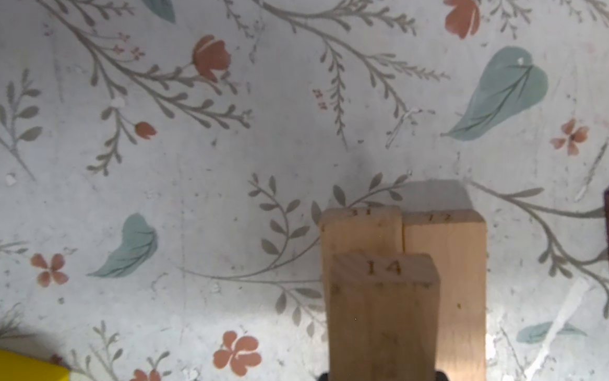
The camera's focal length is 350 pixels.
- the spot at pixel (384,317) distance from viewpoint: 7.4cm
- the spot at pixel (207,316) distance from viewpoint: 13.3cm
- the spot at pixel (519,24) distance from viewpoint: 9.5cm
